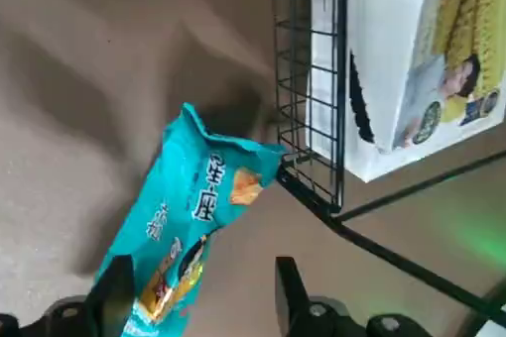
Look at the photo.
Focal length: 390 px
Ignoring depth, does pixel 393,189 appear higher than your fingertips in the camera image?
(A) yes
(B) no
(A) yes
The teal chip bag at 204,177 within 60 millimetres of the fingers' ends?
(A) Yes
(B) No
(A) Yes
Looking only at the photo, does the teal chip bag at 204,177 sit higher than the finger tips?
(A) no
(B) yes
(B) yes
